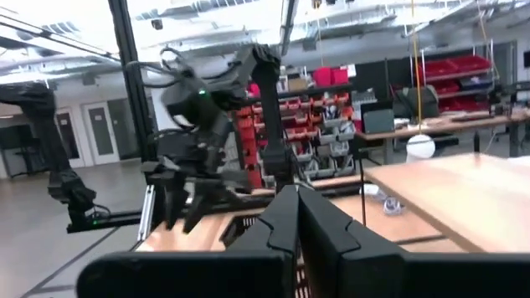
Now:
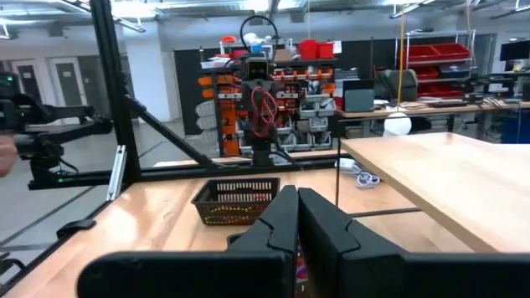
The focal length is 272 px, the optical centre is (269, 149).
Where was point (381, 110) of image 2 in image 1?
[403, 129]
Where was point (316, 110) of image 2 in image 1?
[335, 135]
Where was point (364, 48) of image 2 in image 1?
[379, 69]
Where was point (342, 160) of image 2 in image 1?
[366, 186]
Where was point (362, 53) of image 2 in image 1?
[378, 73]
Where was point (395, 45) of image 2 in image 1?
[410, 63]
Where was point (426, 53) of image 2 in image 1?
[443, 68]
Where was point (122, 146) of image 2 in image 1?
[151, 186]
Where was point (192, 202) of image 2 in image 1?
[220, 239]
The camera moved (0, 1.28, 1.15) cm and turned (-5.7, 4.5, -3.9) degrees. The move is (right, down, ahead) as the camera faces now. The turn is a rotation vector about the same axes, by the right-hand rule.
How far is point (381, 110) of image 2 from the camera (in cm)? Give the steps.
Same point in image 1: (403, 129)
Lens distortion: small
With the camera's turn undone = (403, 129) rotated by (5.7, -4.5, 3.9) degrees = (381, 111)
Disparity in y = 111 - 110 = 1 px, too small to triangulate
Estimated depth ≈ 232.3 cm
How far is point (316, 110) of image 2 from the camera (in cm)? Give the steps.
Same point in image 1: (335, 135)
Lens distortion: small
With the camera's turn undone = (335, 135) rotated by (5.7, -4.5, 3.9) degrees = (315, 112)
Disparity in y = 112 - 110 = 2 px, too small to triangulate
Estimated depth ≈ 228.4 cm
